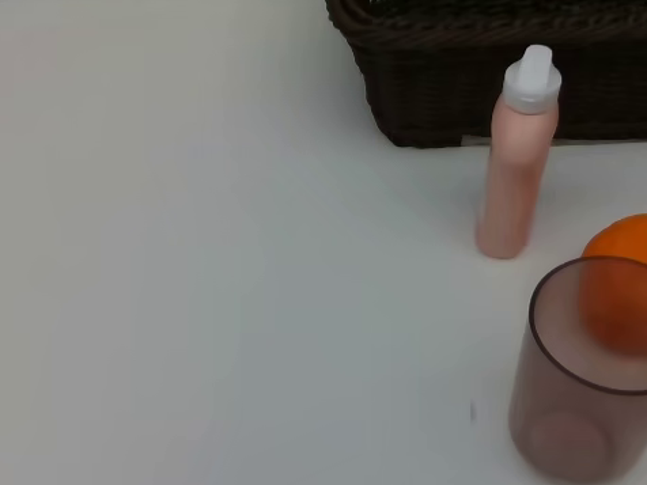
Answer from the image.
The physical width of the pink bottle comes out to 0.029 m.
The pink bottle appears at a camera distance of 0.412 m.
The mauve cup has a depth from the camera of 0.379 m.
